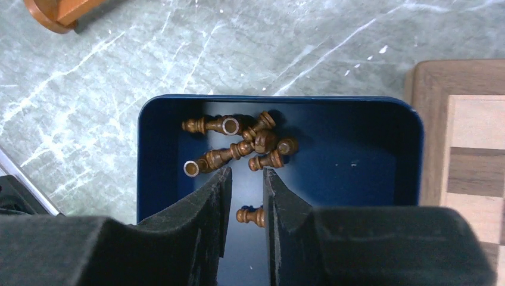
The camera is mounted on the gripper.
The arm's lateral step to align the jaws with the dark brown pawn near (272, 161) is 1.7 cm right.
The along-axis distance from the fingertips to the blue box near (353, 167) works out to 3.3 cm.
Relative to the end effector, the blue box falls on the right.
